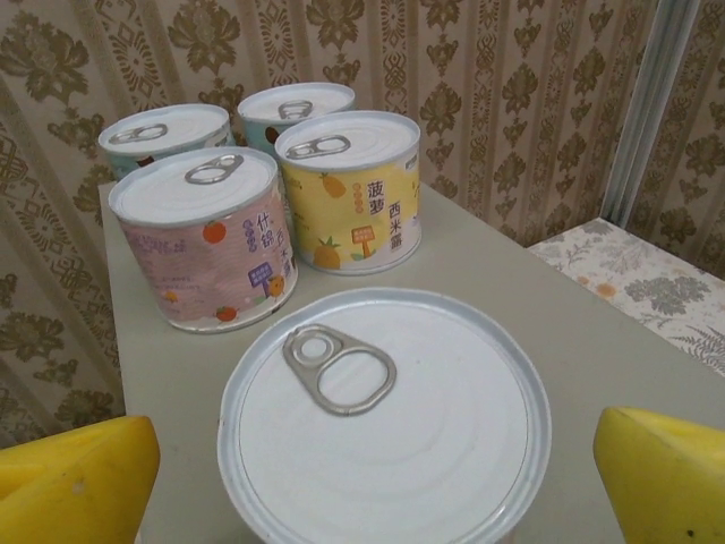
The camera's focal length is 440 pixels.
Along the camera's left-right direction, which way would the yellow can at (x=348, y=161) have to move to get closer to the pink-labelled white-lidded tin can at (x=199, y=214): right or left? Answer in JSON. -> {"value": "left"}
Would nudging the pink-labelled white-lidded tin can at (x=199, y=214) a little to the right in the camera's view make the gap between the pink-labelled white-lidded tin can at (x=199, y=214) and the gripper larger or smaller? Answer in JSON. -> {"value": "smaller"}
